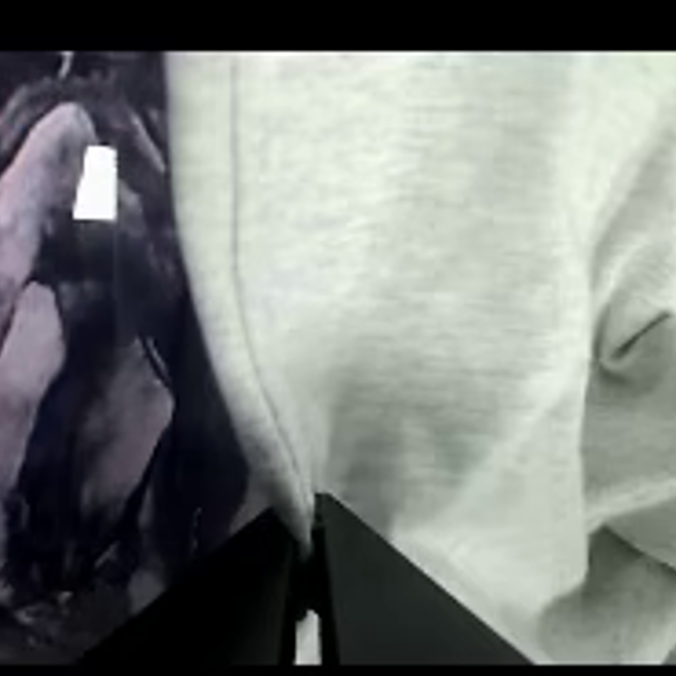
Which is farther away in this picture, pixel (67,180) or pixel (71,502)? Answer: pixel (71,502)
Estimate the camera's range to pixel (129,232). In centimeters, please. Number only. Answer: 14.3
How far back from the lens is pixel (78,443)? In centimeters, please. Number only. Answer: 15.1
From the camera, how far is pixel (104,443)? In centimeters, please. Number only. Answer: 15.5
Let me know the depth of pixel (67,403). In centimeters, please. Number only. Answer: 14.6
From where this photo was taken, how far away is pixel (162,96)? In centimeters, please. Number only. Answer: 13.9
